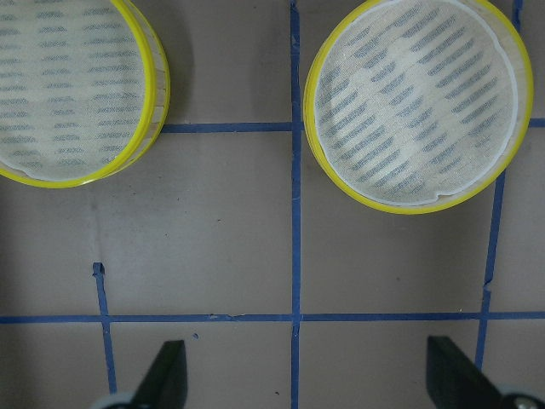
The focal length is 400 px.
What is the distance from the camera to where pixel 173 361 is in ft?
0.423

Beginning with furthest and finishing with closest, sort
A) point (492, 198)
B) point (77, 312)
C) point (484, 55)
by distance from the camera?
point (77, 312), point (492, 198), point (484, 55)

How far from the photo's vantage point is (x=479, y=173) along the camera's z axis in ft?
1.386

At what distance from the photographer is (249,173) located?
0.466 meters

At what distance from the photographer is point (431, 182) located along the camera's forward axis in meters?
0.440

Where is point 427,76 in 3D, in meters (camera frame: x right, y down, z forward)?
(0.162, -0.135, 0.418)

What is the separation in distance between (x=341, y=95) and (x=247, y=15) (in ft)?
0.440

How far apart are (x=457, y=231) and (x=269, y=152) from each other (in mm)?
246

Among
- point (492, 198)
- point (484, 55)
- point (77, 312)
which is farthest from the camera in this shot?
point (77, 312)

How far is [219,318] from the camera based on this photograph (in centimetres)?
50.7

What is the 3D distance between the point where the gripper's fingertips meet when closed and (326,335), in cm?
37.1

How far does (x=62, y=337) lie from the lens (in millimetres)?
519

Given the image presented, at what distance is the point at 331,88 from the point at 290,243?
187 mm

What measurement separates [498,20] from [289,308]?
1.268ft

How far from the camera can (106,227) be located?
483mm

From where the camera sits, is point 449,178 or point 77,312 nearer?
point 449,178

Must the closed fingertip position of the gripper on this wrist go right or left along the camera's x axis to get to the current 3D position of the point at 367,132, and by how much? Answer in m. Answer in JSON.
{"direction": "right", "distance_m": 0.089}

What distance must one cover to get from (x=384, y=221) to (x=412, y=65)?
17.8 cm

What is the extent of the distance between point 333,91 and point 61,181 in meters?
0.302

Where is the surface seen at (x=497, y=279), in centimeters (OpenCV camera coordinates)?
(27.6, 9.2, 48.9)

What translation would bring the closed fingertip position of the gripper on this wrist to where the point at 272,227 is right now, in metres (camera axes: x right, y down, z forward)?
(-0.013, -0.029, 0.320)

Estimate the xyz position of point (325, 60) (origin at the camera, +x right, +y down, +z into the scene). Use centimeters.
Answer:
(5.2, -14.5, 40.1)

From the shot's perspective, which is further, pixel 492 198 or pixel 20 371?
pixel 20 371

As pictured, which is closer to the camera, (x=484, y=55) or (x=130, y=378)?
(x=484, y=55)

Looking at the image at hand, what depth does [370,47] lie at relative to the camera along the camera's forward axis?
0.411 meters

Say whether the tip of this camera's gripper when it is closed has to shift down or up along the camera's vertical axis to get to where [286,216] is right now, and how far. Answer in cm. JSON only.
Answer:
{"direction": "up", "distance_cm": 4.3}

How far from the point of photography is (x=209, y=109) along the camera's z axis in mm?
450
